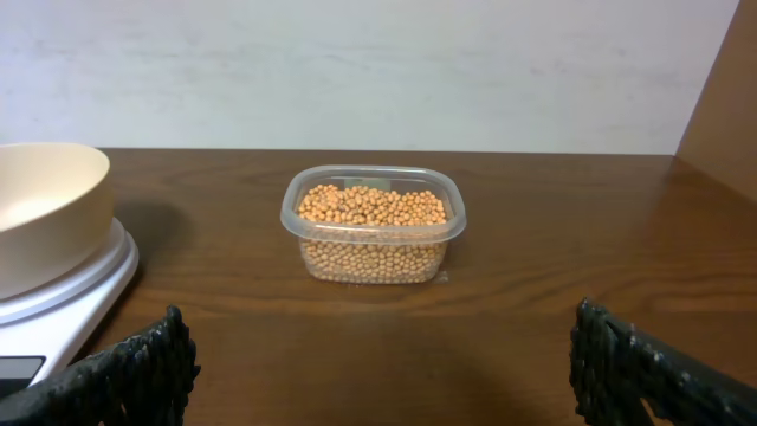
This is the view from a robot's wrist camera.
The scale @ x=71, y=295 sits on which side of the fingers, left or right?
left
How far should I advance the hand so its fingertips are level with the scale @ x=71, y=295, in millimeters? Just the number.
159
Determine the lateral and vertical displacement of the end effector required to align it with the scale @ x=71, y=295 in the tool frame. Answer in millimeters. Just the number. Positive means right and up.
[-228, -104]
